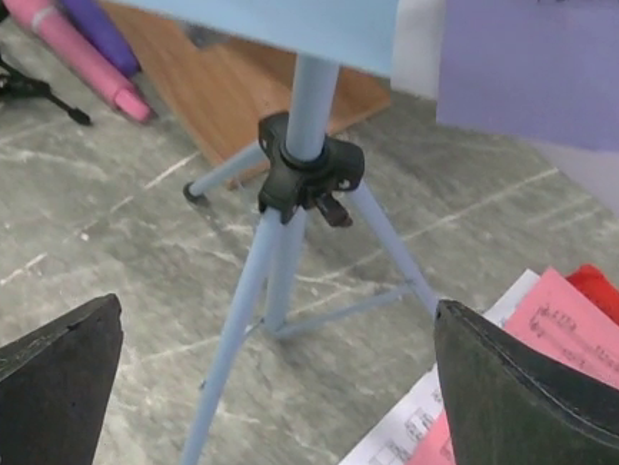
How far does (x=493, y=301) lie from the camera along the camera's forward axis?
0.622 m

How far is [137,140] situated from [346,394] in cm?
34.5

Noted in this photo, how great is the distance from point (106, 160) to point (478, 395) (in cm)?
60.0

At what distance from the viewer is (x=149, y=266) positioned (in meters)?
0.598

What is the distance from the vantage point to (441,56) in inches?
5.66

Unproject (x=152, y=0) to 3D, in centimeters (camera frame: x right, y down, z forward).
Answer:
(-4.4, -6.5, 17.3)

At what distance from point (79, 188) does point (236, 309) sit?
0.339m

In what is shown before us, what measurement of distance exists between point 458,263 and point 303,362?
7.56 inches

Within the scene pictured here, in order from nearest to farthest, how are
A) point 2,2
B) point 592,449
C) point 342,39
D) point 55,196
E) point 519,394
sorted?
point 592,449 → point 519,394 → point 342,39 → point 55,196 → point 2,2

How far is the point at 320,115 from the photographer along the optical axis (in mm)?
297

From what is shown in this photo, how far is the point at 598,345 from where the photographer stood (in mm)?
610

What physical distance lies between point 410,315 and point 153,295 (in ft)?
0.812

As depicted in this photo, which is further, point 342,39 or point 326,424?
point 326,424

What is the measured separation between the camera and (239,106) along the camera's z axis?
0.688 m

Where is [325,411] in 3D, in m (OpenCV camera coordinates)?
(0.014, 0.159, 0.551)

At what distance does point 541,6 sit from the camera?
12.8 centimetres

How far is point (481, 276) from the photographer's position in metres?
0.634

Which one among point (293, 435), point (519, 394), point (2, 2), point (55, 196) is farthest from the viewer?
point (2, 2)

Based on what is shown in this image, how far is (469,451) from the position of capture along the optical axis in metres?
0.117

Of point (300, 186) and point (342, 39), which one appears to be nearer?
point (342, 39)

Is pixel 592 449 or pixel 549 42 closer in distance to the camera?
pixel 592 449

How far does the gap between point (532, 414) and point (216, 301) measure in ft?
1.701

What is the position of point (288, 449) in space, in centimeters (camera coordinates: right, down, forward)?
(-1.9, 18.7, 53.2)
